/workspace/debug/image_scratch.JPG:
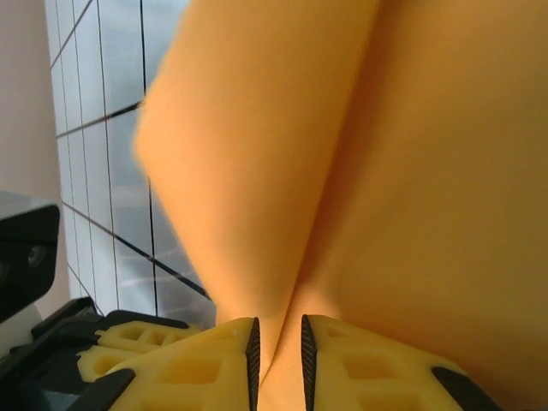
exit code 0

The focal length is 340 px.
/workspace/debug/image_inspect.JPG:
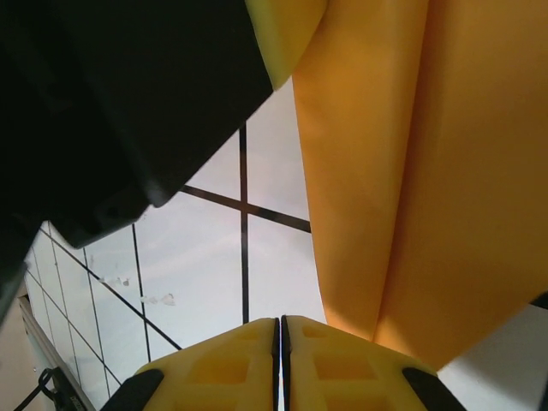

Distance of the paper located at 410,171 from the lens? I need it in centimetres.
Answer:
8.5 cm
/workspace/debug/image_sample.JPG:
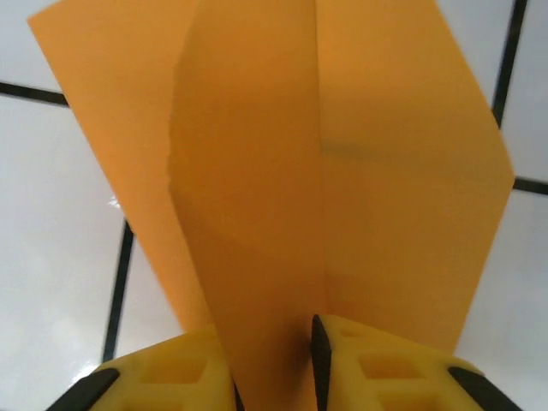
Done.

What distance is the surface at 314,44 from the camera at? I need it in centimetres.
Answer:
9.4 cm
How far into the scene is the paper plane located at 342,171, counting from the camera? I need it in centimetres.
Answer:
9.5 cm
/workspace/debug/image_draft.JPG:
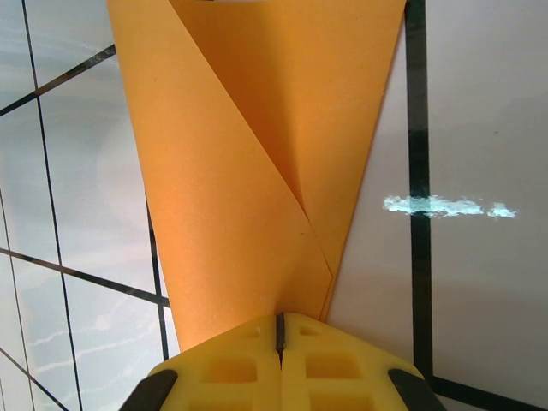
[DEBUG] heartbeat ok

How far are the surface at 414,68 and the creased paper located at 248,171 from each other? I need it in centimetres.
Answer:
4.3 cm
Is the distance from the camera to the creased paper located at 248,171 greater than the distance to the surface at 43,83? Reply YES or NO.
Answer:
NO
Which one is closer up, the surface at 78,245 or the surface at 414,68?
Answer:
the surface at 414,68
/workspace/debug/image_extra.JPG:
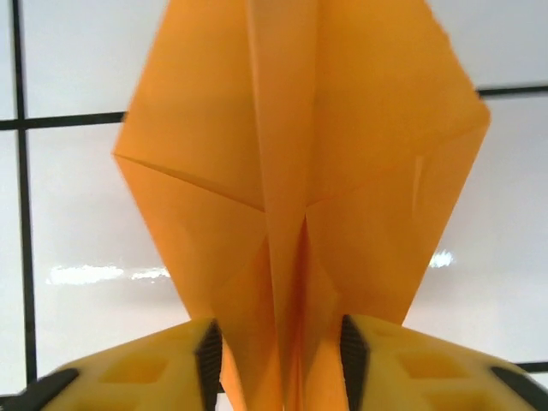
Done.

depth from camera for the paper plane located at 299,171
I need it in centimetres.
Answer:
12.1 cm
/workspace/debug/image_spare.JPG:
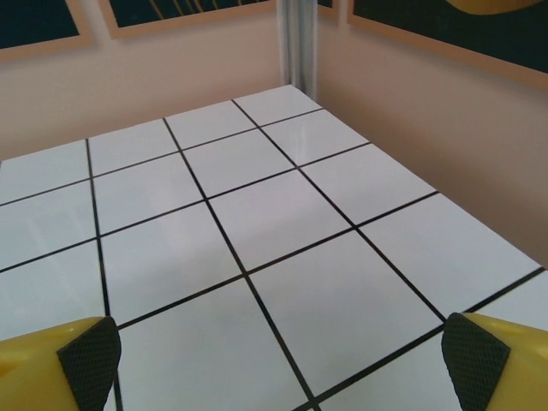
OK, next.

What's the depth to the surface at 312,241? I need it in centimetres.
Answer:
27.7 cm
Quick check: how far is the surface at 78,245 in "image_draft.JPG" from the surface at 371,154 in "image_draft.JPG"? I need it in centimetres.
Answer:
16.5 cm
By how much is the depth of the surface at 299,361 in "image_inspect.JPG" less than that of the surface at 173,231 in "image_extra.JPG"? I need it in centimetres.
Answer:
5.3 cm
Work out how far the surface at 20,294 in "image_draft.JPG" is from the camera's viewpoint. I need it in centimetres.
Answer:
25.6 cm
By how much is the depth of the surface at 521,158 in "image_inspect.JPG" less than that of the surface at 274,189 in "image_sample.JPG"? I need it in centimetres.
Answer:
2.3 cm
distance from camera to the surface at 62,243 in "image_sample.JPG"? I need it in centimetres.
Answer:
10.3 cm
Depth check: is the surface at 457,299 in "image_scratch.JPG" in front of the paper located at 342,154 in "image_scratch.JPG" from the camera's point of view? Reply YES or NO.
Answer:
YES
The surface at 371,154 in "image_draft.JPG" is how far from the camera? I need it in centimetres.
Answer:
7.5 cm
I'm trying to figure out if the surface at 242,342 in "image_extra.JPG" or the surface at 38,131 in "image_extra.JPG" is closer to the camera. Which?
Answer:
the surface at 242,342 in "image_extra.JPG"
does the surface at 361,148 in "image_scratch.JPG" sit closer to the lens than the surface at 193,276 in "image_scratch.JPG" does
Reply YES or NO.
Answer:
YES
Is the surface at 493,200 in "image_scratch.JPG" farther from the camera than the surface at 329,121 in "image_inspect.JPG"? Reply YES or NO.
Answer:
NO
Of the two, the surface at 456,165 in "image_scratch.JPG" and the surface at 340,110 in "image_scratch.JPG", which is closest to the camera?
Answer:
the surface at 456,165 in "image_scratch.JPG"
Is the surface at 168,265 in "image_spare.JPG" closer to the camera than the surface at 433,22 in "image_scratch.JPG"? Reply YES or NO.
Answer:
NO
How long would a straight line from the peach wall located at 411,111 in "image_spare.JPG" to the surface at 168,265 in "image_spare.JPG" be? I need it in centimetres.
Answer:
28.4 cm
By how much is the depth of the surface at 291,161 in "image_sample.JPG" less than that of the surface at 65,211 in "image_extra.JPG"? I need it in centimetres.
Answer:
3.1 cm
